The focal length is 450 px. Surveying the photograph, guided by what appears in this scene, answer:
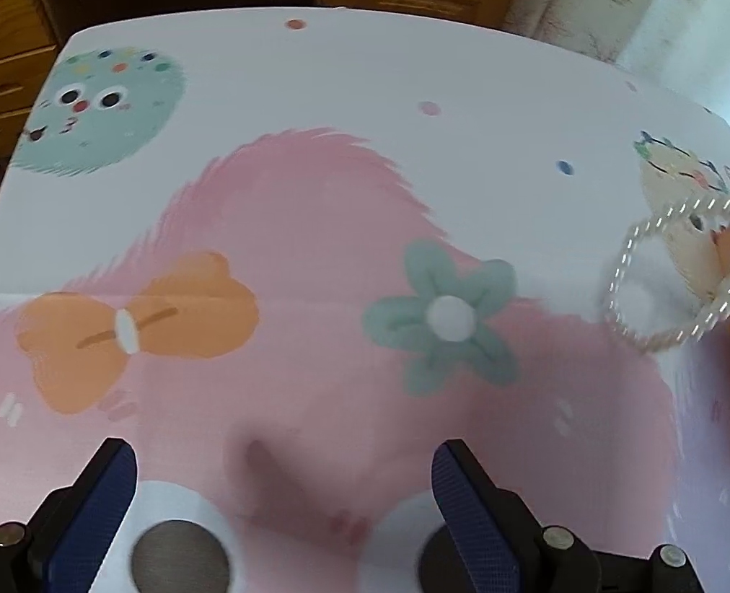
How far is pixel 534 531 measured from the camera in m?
0.077

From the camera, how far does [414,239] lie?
8.13 inches

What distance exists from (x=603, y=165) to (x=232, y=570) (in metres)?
0.308

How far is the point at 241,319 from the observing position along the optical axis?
0.583 feet

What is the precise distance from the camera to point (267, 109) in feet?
0.745

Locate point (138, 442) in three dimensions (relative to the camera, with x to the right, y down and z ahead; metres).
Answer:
(-0.087, 0.057, 0.150)

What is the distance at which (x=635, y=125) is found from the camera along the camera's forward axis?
0.962 feet

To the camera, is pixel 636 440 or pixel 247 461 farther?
pixel 636 440

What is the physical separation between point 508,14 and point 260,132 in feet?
2.416

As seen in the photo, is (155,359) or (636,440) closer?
(155,359)

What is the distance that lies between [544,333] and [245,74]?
0.714 ft

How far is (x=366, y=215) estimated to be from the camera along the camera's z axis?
208mm

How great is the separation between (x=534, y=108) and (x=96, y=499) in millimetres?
312

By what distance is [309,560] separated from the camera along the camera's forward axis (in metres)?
0.145

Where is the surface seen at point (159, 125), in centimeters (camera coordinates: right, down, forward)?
(-10.8, -9.7, 21.3)

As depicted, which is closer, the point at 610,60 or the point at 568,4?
the point at 610,60

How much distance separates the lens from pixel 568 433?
0.182m
